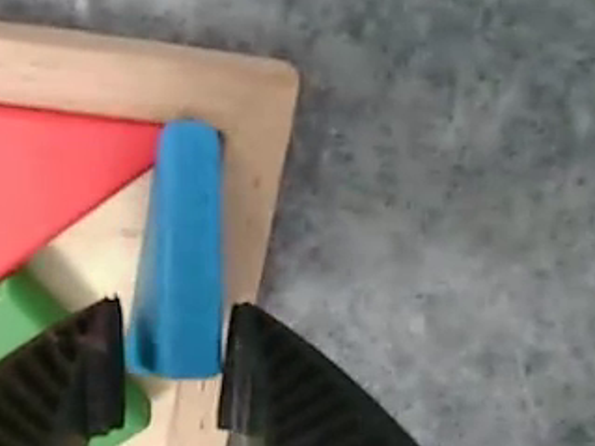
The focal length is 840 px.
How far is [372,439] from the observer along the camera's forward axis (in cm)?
10.1

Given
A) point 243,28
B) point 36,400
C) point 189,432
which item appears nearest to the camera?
point 36,400

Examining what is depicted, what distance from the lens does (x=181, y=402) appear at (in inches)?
5.80

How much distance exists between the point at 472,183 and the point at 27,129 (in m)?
0.07

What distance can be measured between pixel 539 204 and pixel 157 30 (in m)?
0.07

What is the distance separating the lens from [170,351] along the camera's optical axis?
11.4cm

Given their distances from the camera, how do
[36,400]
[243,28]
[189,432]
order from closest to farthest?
[36,400] → [243,28] → [189,432]

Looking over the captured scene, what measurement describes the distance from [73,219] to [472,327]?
0.07m

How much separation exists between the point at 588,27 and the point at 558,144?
0.71 inches

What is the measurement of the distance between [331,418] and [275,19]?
57 mm

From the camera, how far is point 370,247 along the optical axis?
142 millimetres

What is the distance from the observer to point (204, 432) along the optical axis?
0.15 metres

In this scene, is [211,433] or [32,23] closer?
[32,23]

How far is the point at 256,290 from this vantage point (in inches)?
5.50

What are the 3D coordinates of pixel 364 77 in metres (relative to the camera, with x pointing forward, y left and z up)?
(0.130, -0.010, 0.022)

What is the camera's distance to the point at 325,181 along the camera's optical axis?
0.447 ft

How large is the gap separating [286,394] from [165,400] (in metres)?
0.05

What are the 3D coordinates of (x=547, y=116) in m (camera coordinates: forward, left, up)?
(0.135, -0.037, 0.016)

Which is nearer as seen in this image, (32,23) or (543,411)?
(32,23)

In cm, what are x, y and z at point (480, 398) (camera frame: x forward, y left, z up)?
(15.6, -3.1, -3.0)

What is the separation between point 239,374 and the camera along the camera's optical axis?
11.5cm

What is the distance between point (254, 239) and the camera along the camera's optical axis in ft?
0.44

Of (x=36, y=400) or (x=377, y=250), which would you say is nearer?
(x=36, y=400)
